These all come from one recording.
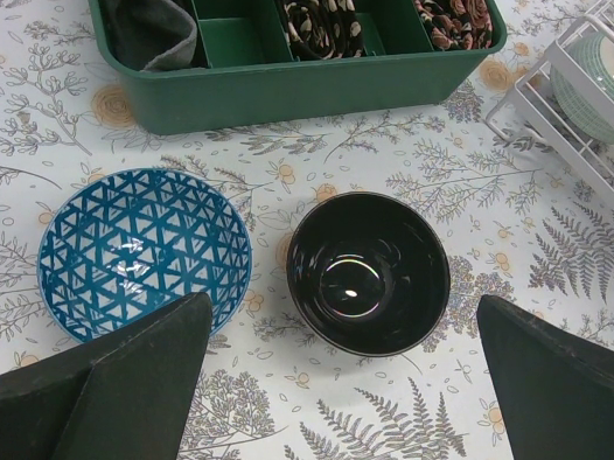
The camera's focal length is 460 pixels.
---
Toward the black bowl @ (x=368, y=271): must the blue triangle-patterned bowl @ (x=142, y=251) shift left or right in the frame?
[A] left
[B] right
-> B
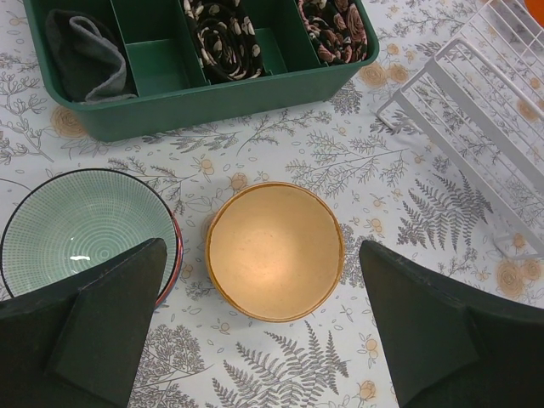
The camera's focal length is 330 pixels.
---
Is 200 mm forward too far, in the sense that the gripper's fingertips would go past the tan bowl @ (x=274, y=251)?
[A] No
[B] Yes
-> B
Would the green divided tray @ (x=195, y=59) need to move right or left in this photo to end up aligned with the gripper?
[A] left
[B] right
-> B
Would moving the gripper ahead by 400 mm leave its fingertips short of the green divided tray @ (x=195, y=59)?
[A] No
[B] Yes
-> A
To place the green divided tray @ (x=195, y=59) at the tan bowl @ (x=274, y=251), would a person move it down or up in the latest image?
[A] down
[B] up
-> A
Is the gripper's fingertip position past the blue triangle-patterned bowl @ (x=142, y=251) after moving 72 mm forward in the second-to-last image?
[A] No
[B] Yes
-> A
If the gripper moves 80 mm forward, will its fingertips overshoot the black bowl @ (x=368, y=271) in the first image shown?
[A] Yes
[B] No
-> B
